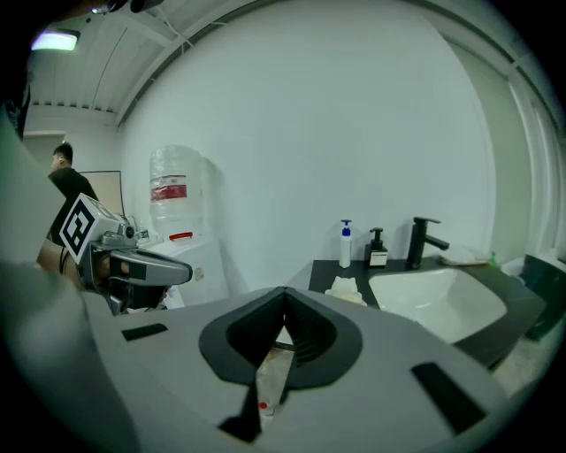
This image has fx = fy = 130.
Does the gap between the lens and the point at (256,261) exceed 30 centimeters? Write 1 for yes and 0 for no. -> 1
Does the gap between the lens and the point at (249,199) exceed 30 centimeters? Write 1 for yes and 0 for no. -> 1
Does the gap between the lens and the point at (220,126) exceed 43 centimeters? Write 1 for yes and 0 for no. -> 1
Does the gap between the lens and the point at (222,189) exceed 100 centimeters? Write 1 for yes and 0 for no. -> 0
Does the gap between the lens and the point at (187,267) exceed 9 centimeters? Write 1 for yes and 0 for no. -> 1
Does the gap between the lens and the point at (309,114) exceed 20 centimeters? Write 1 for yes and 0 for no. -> 1
